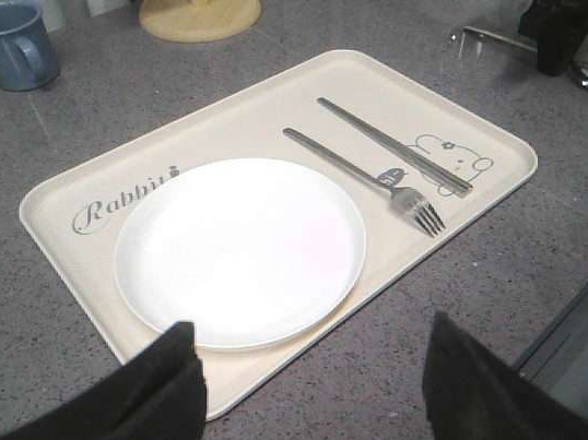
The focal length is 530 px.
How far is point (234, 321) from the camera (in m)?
0.368
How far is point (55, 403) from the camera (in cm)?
33.6
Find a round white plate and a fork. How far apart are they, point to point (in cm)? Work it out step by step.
Round white plate: pixel (245, 248), depth ~ 41.1 cm
Fork: pixel (408, 201), depth ~ 42.5 cm
Difference in the image plane ~ 13.3 cm
Depth difference = 42.5 - 41.1 = 1.4 cm
Straight-line distance = sqrt(difference in the image plane**2 + depth difference**2) = sqrt(13.3**2 + 1.4**2) = 13.4 cm
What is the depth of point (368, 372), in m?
0.345
